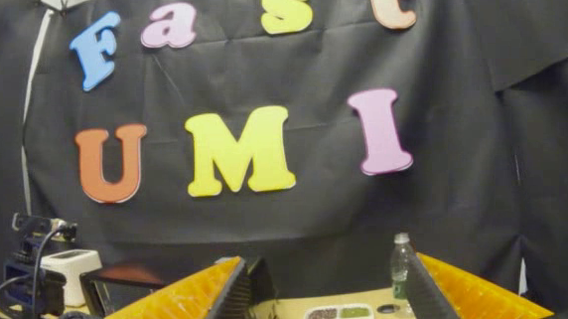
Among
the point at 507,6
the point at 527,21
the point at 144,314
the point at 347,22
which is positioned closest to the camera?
the point at 144,314

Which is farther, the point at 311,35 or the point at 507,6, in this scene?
the point at 311,35

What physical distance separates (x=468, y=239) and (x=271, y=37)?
1.062 metres

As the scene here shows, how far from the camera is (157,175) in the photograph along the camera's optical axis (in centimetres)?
103.2

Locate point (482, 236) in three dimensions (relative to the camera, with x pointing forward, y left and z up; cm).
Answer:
(86.5, -63.3, -30.1)

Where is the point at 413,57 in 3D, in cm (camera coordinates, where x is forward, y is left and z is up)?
(99.4, -44.8, 40.4)

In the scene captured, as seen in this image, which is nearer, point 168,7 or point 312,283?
point 312,283

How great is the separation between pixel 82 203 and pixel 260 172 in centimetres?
71.8

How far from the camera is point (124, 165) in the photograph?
3.416 ft

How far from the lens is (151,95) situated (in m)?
1.082

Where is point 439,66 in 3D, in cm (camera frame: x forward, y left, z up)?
(98.8, -54.7, 37.3)

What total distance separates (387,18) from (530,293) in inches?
50.96

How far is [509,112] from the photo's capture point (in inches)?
33.77

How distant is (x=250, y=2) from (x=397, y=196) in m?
0.999

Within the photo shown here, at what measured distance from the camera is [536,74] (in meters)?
0.682

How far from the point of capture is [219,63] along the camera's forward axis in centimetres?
109.6

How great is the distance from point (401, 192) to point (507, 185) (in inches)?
14.88

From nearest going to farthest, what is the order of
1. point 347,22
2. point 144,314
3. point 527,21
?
point 144,314 → point 527,21 → point 347,22

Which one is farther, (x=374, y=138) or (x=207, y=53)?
(x=207, y=53)

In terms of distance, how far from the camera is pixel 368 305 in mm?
663

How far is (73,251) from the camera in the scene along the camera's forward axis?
0.848 meters

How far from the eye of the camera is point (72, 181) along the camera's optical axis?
40.76 inches

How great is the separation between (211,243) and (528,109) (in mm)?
1116
